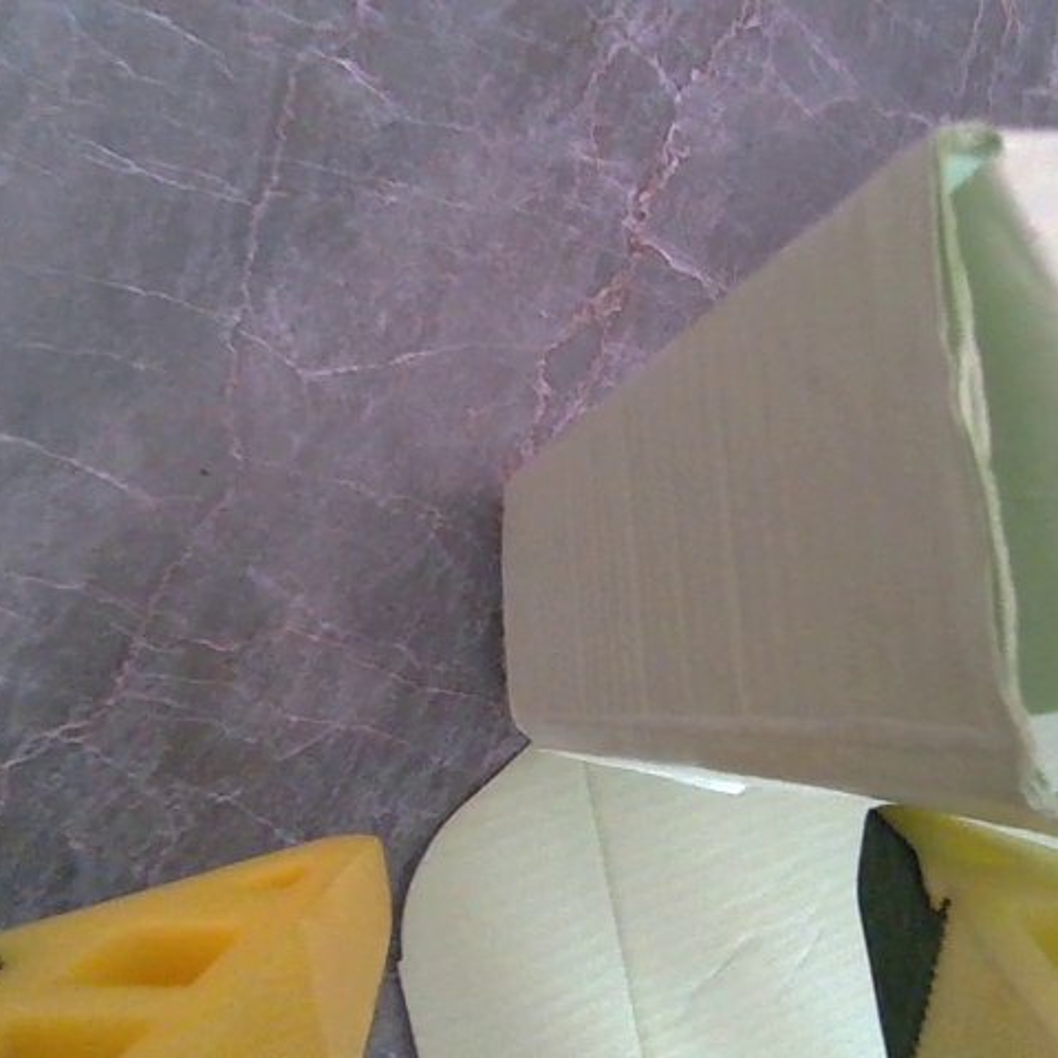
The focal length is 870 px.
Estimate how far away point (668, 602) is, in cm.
9.4
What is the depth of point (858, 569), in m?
0.066
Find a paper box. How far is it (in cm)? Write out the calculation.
Pixel: (977, 474)
Endpoints: (910, 800), (940, 133)
Span in the image = sqrt((940 - 910)^2 + (800 - 133)^2) = 668 px
Physical span ≈ 4.7 cm
Depth = focal length * physical span / span in the image = 870 * 4.7 / 668 = 6.1 cm
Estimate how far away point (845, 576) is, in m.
0.068
